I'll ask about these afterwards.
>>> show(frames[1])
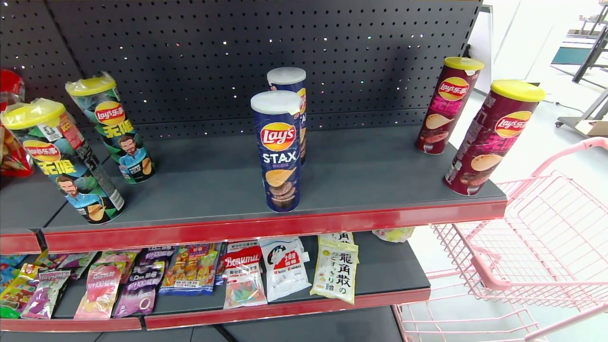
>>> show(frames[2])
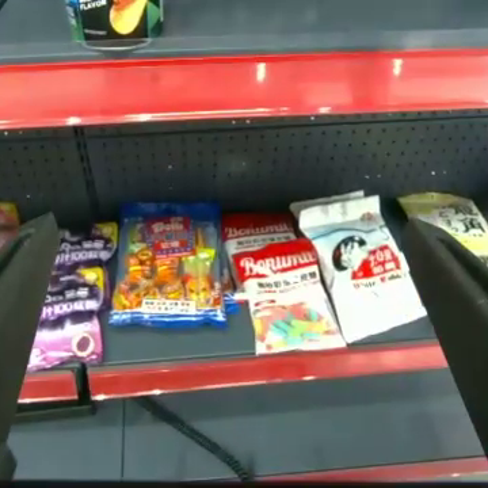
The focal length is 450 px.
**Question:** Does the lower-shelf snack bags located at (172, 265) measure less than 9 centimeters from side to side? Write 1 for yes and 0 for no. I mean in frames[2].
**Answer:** 0

